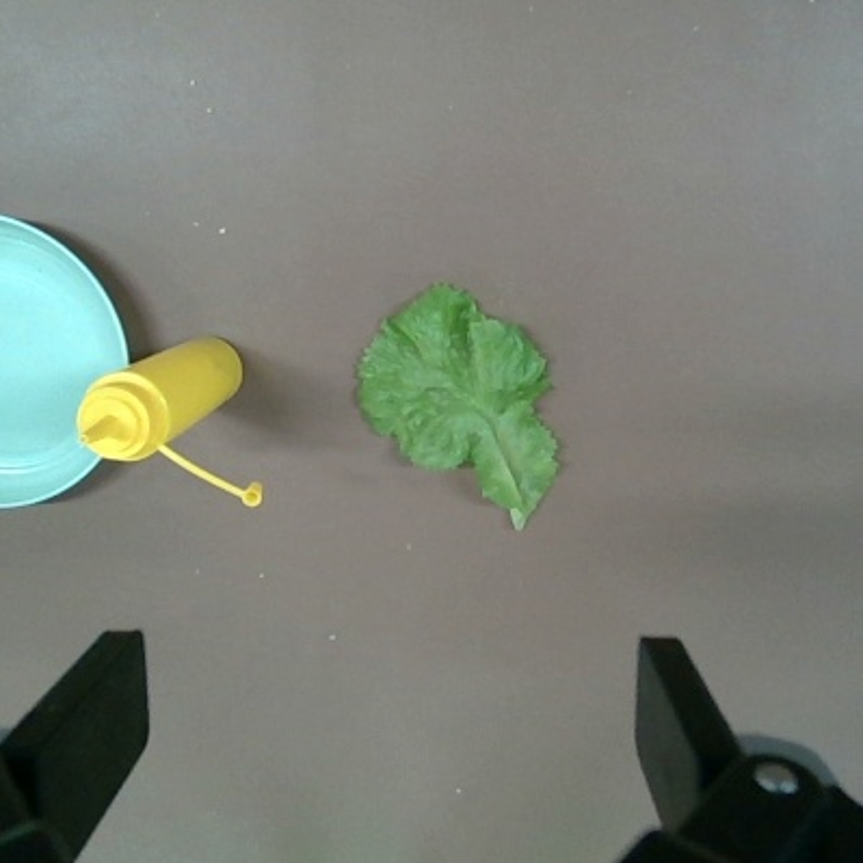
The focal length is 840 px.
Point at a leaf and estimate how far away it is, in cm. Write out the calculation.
Pixel: (453, 379)
Opposite edges: (376, 336), (554, 452)
Size in pixels = √((554 - 376)² + (452 - 336)²) = 212 px
Actual size ≈ 14.1 cm
Depth = focal length · actual size / size in pixels = 840 · 14.1 / 212 = 55.9 cm
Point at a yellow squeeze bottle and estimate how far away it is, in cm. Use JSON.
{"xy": [143, 403], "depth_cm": 41.5}
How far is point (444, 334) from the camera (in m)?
0.543
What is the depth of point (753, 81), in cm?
52.1
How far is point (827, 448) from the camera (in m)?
0.558
